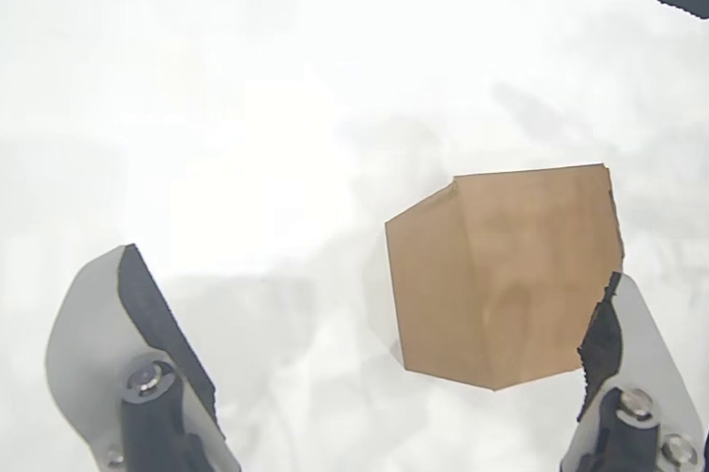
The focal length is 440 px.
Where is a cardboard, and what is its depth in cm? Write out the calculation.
Pixel: (502, 264)
Endpoints: (495, 173), (522, 381)
Size in pixels = √((522 - 495)² + (381 - 173)²) = 210 px
True size ≈ 8.0 cm
Depth = focal length · true size / size in pixels = 440 · 8.0 / 210 = 16.8 cm
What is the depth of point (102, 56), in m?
0.195
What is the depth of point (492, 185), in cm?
17.0
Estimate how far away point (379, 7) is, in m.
0.255
